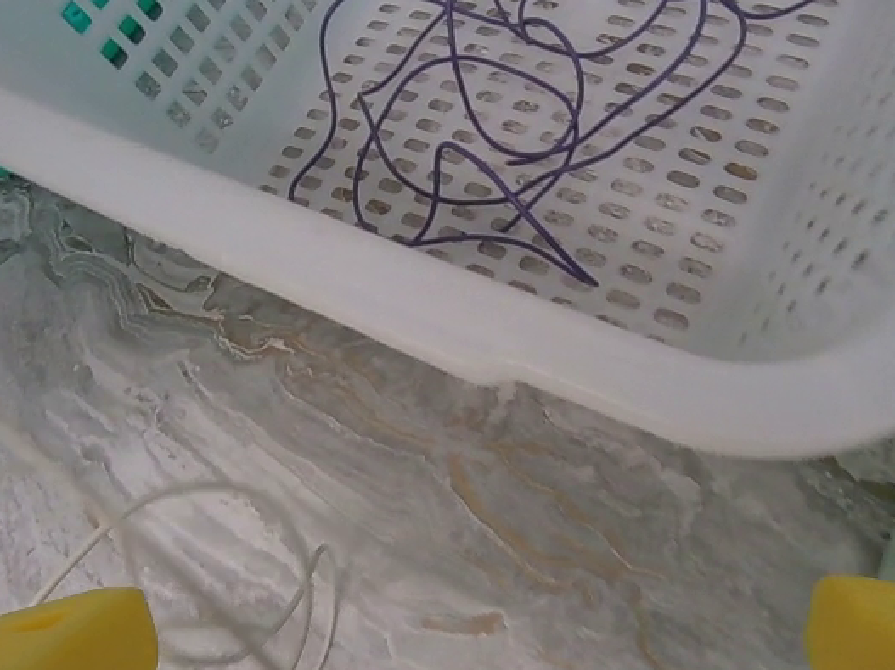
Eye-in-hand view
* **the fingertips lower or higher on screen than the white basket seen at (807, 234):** lower
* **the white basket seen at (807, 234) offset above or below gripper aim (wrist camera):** up: 0.029 metres
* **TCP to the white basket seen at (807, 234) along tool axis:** 0.099 metres
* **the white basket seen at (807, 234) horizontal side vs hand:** right
